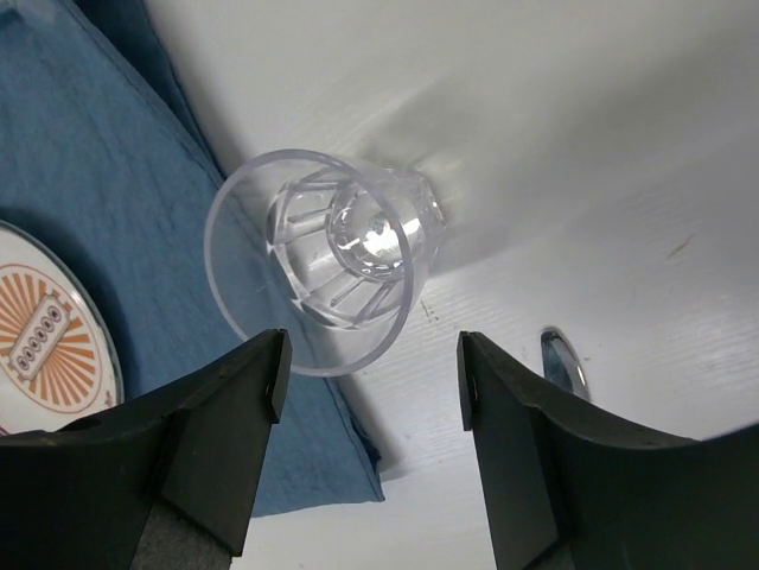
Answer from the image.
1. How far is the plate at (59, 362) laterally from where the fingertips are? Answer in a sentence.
Measured sideways from the fingers, the position of the plate is 250 millimeters to the left.
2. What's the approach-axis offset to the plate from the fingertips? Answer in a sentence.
The approach-axis offset between the TCP and the plate is 98 millimeters.
